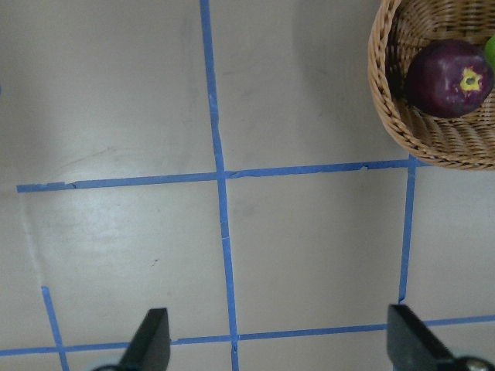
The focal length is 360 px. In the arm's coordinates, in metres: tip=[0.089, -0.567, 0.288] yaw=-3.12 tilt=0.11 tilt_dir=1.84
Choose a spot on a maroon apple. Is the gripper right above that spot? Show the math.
Maroon apple: at (448, 77)
Where the gripper would land: (252, 182)
Offset right in the picture ≈ 0.179 m
Offset up in the picture ≈ 0.113 m
Picture right, in the arm's axes = (cos(yaw), sin(yaw)) = (cos(-3.12), sin(-3.12)) = (-1.000, -0.022)
Picture up, in the arm's axes = (-sin(yaw), cos(yaw)) = (0.022, -1.000)
Move = offset right · picture right + offset up · picture up = 0.179 · (-1.000, -0.022) + 0.113 · (0.022, -1.000) = (-0.177, -0.117) m
Goal = tip + move = (0.089, -0.567) + (-0.177, -0.117) = (-0.088, -0.684) m
Distance to move = √((-0.177)² + (-0.117)²) = 0.212 m
Lined up (within 0.02 m)? 0.212 ≥ 0.02, so no
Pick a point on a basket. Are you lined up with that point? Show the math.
Basket: at (387, 117)
Where the gripper would land: (252, 182)
Offset right in the picture ≈ 0.132 m
Offset up in the picture ≈ 0.078 m
Picture right, in the arm's axes = (cos(yaw), sin(yaw)) = (cos(-3.12), sin(-3.12)) = (-1.000, -0.022)
Picture up, in the arm's axes = (-sin(yaw), cos(yaw)) = (0.022, -1.000)
Move = offset right · picture right + offset up · picture up = 0.132 · (-1.000, -0.022) + 0.078 · (0.022, -1.000) = (-0.130, -0.081) m
Goal = tip + move = (0.089, -0.567) + (-0.130, -0.081) = (-0.041, -0.648) m
Distance to move = √((-0.130)² + (-0.081)²) = 0.153 m
Lined up (within 0.02 m)? 0.153 ≥ 0.02, so no
